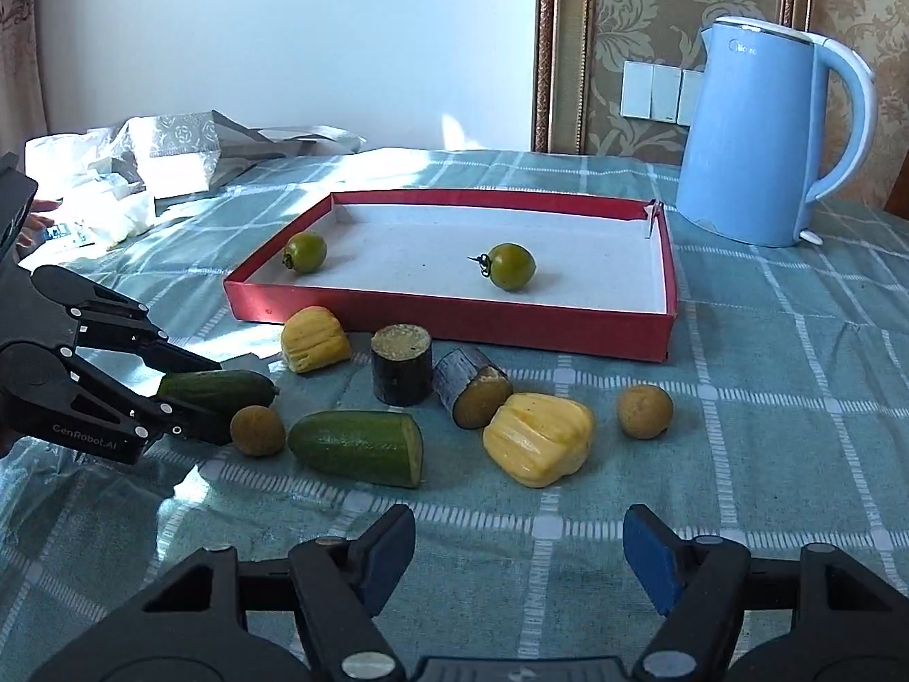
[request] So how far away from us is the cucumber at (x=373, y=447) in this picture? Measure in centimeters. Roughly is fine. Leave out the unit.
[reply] 22
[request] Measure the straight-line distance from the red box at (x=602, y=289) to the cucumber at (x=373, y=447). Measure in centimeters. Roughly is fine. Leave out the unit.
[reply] 22
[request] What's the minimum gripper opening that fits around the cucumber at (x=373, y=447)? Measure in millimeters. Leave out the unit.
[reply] 32
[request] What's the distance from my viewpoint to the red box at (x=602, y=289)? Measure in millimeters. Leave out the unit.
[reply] 372
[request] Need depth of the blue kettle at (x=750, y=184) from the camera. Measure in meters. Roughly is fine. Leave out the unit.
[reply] 0.44
